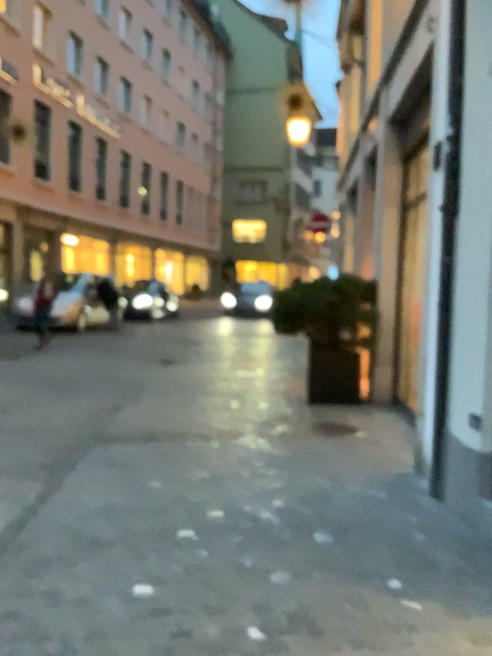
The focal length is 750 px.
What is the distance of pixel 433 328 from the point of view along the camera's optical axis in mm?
4660

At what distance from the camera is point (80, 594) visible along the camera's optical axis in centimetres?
305

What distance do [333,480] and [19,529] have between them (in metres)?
2.04

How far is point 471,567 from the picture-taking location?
3.36 meters

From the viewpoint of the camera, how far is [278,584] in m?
3.16

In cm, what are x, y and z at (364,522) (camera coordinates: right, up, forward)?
(64, -105, 402)

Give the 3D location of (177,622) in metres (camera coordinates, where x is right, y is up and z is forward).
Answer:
(-0.26, -1.12, 2.80)

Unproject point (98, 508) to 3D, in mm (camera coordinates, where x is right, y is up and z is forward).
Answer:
(-850, -1041, 4251)

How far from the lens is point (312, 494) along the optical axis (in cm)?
456

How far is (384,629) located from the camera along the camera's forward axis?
2.75 metres

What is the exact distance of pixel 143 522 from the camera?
13.2 feet

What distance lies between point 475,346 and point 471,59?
1.56 metres

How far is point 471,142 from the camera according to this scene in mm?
4066

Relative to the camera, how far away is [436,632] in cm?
272
